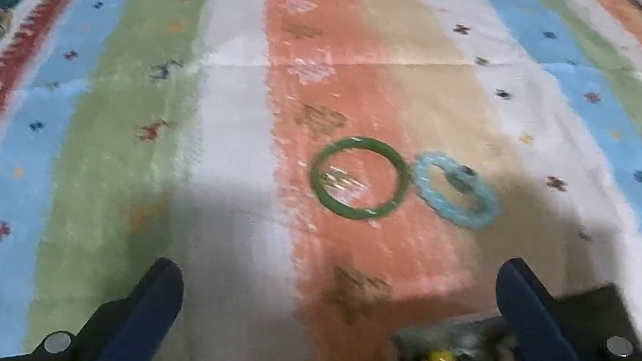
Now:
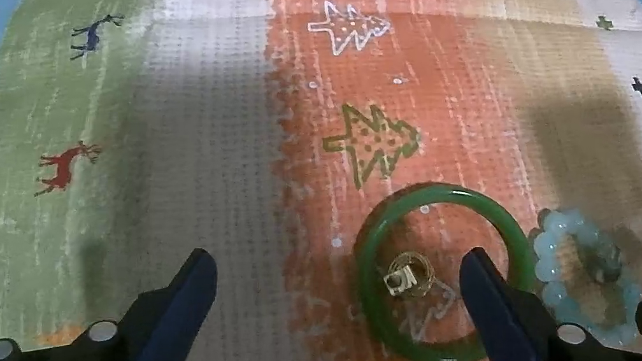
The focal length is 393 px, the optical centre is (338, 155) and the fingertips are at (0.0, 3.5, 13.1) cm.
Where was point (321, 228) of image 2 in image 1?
[293, 157]
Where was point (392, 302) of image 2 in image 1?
[328, 188]
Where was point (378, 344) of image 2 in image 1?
[322, 207]
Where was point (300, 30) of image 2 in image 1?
[283, 72]
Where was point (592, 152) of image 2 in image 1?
[458, 128]
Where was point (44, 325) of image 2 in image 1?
[132, 206]
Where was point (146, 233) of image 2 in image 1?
[202, 160]
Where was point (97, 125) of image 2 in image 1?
[171, 113]
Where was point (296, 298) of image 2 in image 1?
[279, 186]
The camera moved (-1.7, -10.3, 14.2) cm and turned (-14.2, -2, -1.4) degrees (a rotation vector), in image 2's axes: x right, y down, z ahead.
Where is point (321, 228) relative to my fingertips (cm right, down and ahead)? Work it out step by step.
Match in image 1: (293, 157)
Lens distortion: small
Without the rotation = (293, 157) rotated by (14.2, 2, 1.4) degrees = (307, 57)
Disparity in y = 57 − 228 = -171 px
Pixels from centre = 57 − 155 = -98 px
Depth = (focal length × move down − pixels from centre × move ahead) ÷ disparity = (393 × (-10.3) − (-98) × 14.2) ÷ (-171) = (-4047.9 − (-1391.6)) ÷ (-171) = -2656.3 ÷ (-171) = 15.5 cm
Right of the camera = (x − centre x) × depth ÷ focal length = (321 − 338) × 15.5 ÷ 393 = -0.7 cm
Down from the camera = (y − centre y) × depth ÷ focal length = (228 − 155) × 15.5 ÷ 393 = 2.9 cm
From the fingertips = (right, down, depth) − fingertips = (-0.7, 2.9, 15.5) − (0.0, 3.5, 13.1) = (-0.7, -0.6, 2.4) cm
Between the fingers? no
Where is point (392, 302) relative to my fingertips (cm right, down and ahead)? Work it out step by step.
Match in image 1: (328, 188)
Lens distortion: small
Without the rotation = (328, 188) rotated by (14.2, 2, 1.4) degrees = (342, 90)
Disparity in y = 90 − 302 = -212 px
Pixels from centre = 90 − 155 = -65 px
Depth = (focal length × move down − pixels from centre × move ahead) ÷ disparity = (393 × (-10.3) − (-65) × 14.2) ÷ (-212) = (-4047.9 − (-923)) ÷ (-212) = -3124.9 ÷ (-212) = 14.7 cm
Right of the camera ≈ 2.1 cm
Down from the camera ≈ 5.9 cm
From the fingertips = (right, down, depth) − fingertips = (2.1, 5.9, 14.7) − (0.0, 3.5, 13.1) = (2.1, 2.4, 1.6) cm
Between the fingers? no
